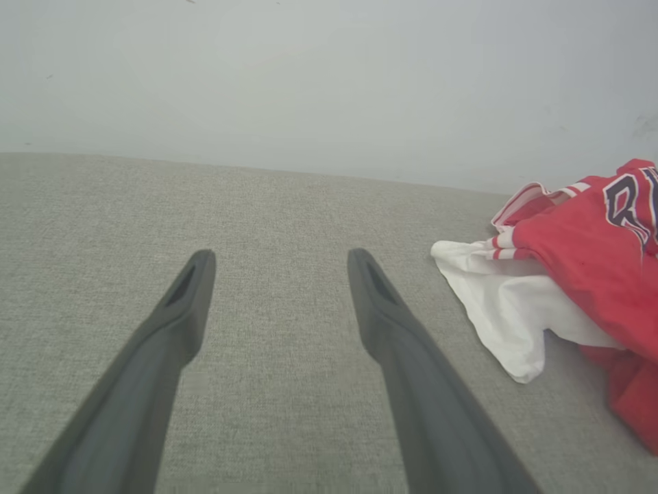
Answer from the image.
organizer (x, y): Organizer not found
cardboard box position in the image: Not in frame
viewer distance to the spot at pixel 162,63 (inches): 17.6
